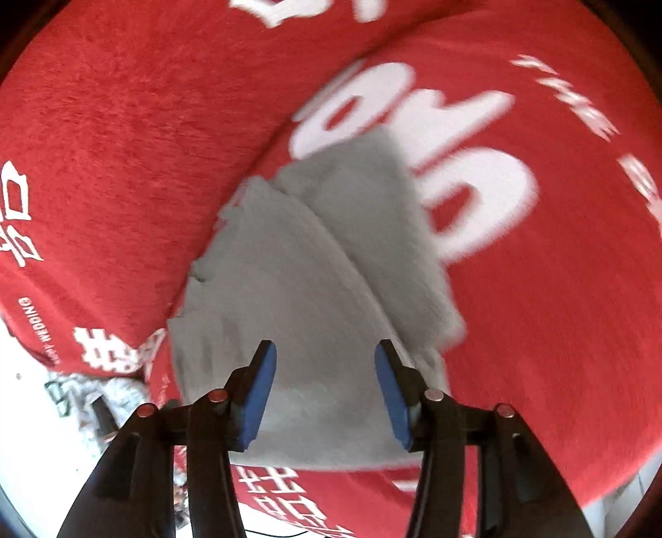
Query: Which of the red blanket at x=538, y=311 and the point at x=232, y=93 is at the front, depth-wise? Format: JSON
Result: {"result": "red blanket at x=538, y=311"}
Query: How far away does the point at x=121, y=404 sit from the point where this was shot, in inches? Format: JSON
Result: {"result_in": 25}
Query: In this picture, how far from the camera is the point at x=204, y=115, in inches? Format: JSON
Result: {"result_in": 7}
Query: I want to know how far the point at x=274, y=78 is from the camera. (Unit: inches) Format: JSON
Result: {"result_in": 7}
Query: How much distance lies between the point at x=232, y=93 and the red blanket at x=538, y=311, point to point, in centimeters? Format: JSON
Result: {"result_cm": 29}
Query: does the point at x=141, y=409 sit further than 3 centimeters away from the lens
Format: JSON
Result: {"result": true}
